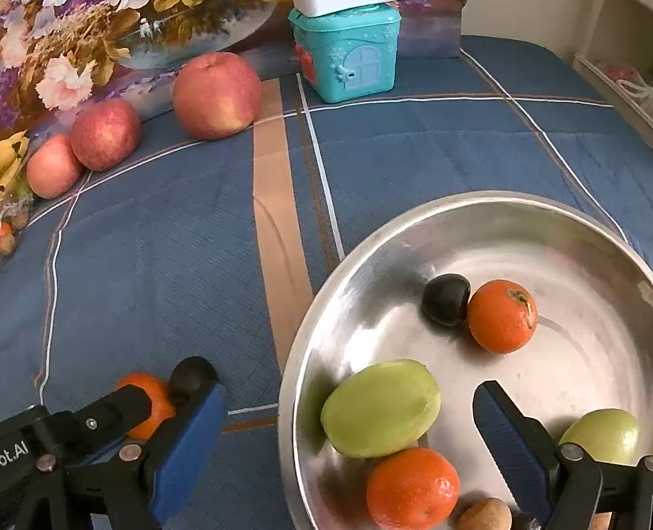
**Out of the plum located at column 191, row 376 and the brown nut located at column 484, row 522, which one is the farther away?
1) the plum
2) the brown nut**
1

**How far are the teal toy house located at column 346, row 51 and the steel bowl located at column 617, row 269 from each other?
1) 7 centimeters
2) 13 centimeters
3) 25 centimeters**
3

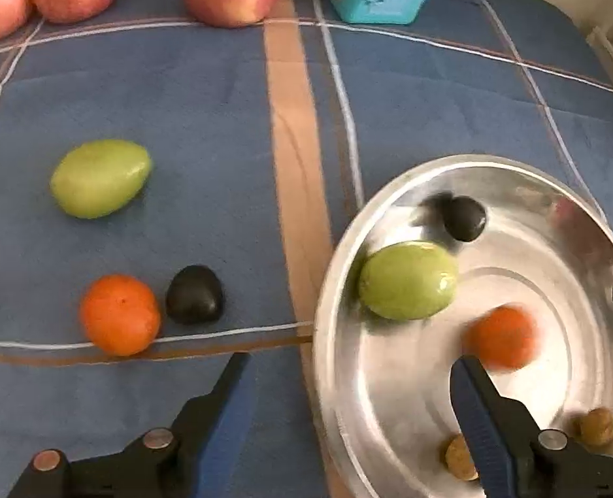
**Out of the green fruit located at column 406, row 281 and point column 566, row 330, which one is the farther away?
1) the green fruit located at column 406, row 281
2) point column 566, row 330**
2

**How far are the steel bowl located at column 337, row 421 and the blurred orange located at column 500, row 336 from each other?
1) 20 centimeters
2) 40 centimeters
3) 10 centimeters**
3

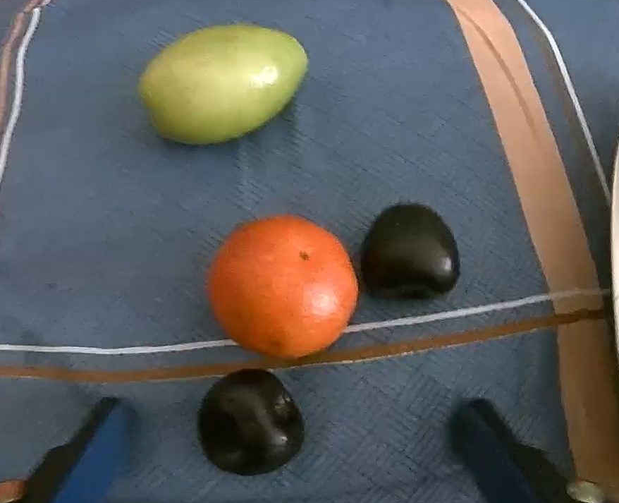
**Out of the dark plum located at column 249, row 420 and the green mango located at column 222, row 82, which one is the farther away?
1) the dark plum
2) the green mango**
2

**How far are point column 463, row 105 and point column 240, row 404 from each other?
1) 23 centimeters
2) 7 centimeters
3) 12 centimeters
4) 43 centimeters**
3

